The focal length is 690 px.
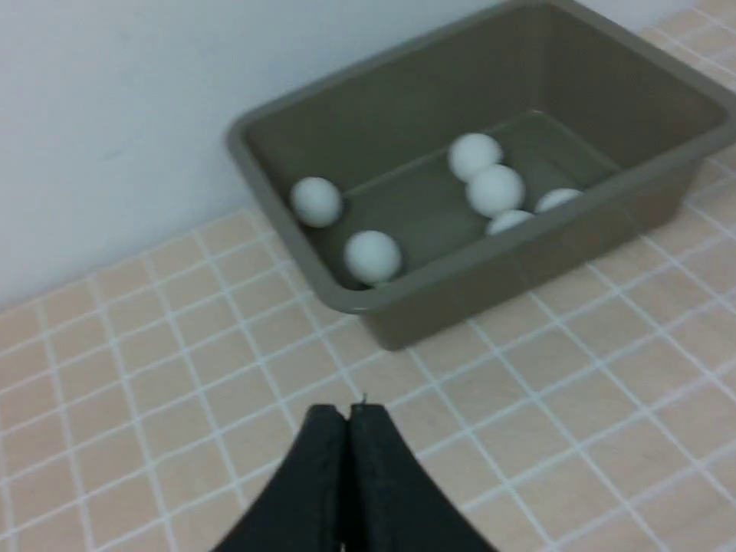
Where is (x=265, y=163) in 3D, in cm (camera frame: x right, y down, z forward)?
(-8.0, -8.8, 53.8)

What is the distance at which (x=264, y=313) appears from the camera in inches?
20.20

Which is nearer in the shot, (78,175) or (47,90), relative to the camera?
(47,90)

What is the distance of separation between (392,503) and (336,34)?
509mm

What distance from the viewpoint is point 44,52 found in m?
0.45

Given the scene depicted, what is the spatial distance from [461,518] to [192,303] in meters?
0.47

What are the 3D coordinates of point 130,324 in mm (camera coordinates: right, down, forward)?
(-183, 38, 526)

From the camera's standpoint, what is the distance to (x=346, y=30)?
1.788 ft

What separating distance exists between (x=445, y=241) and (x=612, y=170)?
0.14m

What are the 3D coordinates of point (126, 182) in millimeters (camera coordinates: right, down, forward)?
(-192, -74, 543)

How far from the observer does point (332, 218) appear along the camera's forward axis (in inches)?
21.64

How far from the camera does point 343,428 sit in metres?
0.10

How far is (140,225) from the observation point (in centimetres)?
57.4

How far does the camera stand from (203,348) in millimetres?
499

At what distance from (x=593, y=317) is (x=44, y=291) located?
43.4cm

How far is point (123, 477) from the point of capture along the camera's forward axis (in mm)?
436

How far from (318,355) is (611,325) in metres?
0.19

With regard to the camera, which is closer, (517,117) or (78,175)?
(78,175)

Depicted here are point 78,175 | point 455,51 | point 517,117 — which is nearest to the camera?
point 78,175

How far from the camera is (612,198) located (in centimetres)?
41.6

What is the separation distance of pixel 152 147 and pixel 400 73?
0.20m

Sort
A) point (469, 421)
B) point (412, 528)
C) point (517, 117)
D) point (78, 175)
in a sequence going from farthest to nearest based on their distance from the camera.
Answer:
point (517, 117) → point (78, 175) → point (469, 421) → point (412, 528)
